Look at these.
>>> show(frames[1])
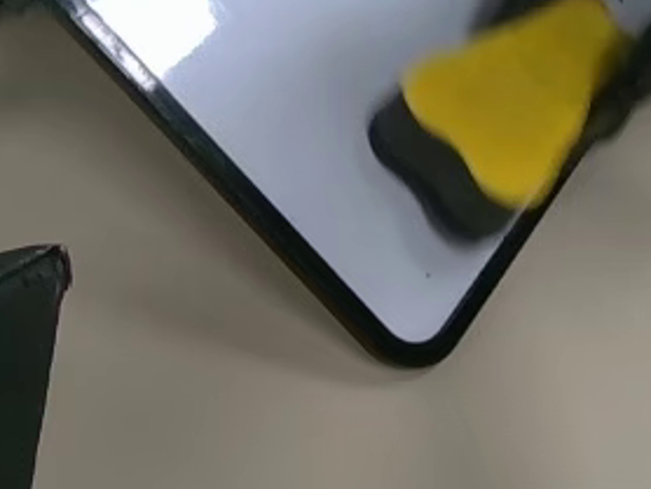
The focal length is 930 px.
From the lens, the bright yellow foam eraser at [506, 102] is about 7.2 in away.
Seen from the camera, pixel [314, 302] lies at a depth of 8.7 in.
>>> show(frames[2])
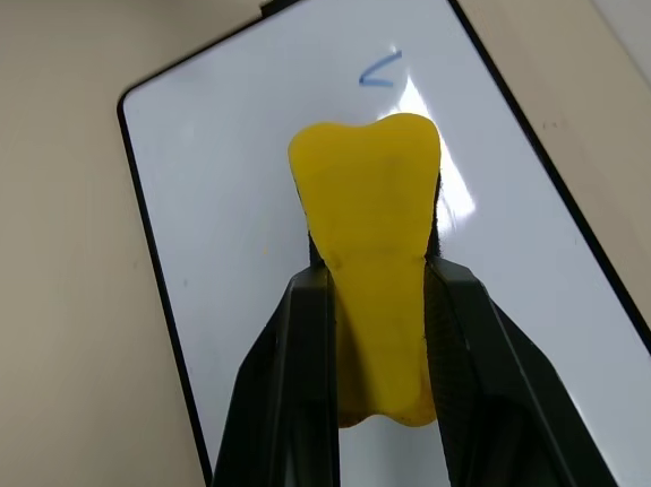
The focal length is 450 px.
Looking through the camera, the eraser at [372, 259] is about 3.7 in away.
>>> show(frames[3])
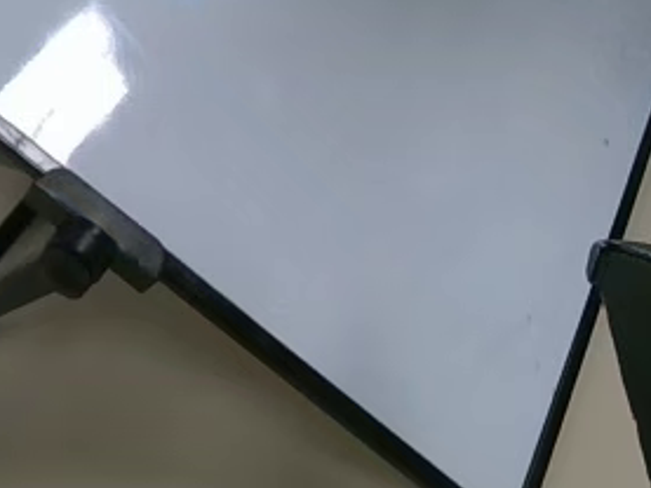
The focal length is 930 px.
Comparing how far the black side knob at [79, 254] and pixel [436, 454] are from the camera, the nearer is the black side knob at [79, 254].
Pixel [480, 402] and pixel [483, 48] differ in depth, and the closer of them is pixel [480, 402].
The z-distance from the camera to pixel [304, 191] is 8.9 in.
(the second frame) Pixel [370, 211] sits 3.8 in from the camera.
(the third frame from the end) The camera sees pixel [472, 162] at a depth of 6.9 in.
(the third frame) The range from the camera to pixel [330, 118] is 9.5 in.
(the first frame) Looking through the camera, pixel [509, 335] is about 8.7 in away.
